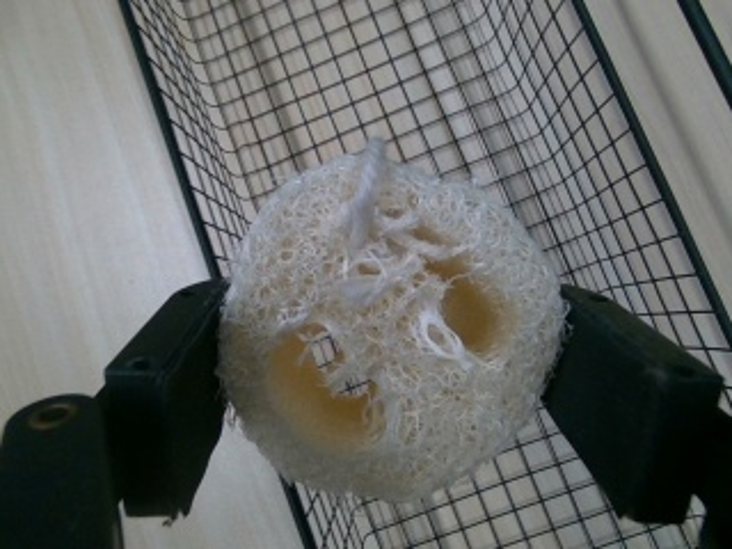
- width of the loofah: 56 mm.
- deeper object, the loofah vs the basket: The basket.
